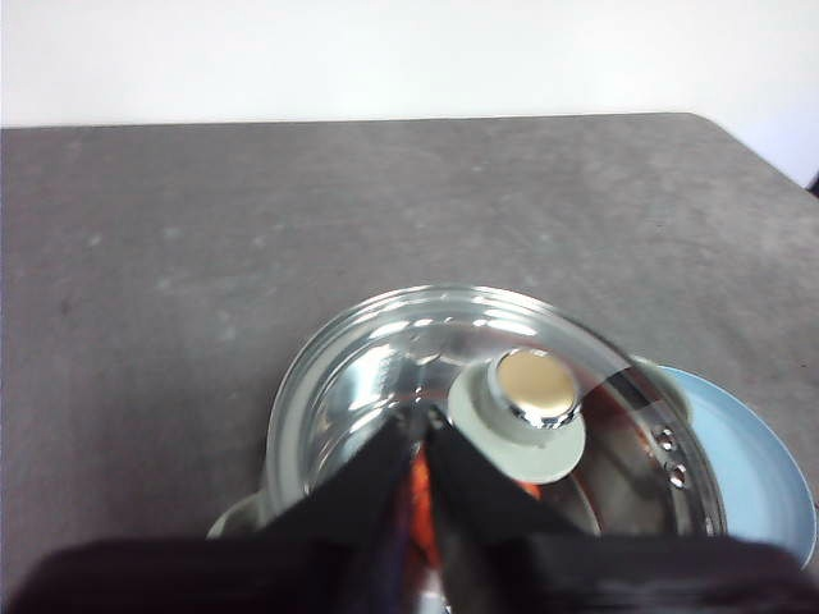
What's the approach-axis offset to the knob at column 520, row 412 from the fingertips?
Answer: 4.2 inches.
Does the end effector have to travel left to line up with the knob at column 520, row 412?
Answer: No.
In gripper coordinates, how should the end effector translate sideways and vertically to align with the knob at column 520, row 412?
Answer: 1.7 inches right, then 2.4 inches down.
